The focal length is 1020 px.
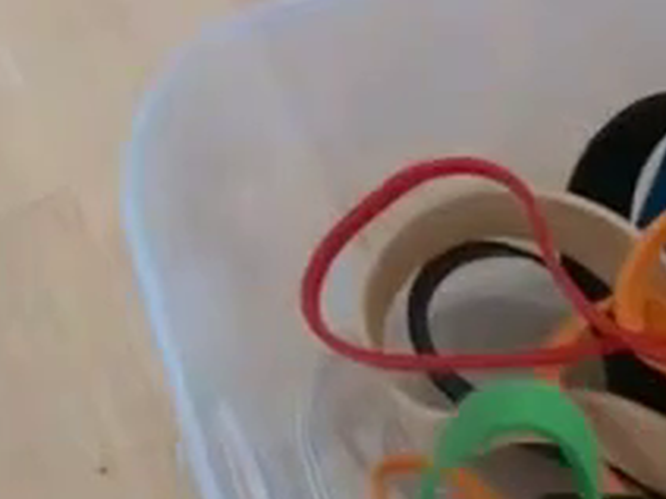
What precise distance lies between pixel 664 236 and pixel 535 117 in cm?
8.1

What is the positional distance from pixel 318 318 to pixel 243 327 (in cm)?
1.6

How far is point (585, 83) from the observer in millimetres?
220

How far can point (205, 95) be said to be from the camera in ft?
0.72

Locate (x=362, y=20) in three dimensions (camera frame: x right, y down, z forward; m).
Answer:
(0.008, -0.050, 0.231)

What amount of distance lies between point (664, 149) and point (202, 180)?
0.300 feet

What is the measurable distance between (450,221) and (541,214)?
0.052ft

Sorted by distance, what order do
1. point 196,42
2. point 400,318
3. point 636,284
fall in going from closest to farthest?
point 636,284 → point 400,318 → point 196,42

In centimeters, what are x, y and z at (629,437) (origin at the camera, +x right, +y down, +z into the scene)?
(4.2, 2.7, 13.8)

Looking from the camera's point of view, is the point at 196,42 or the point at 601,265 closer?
the point at 601,265

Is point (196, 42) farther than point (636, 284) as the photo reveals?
Yes

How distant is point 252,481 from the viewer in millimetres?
183

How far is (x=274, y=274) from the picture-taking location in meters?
0.20

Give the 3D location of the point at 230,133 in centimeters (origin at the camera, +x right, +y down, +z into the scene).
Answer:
(-2.0, -2.3, 21.7)

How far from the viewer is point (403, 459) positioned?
173 mm

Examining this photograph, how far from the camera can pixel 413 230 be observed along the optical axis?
17.0 cm

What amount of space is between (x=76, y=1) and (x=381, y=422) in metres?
0.12

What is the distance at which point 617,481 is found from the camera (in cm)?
14.1

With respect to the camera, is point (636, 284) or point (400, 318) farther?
point (400, 318)

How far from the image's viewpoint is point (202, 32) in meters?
0.23

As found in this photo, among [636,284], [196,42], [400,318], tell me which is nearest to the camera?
[636,284]

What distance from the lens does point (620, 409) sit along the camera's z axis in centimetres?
13.9

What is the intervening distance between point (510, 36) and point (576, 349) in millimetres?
105
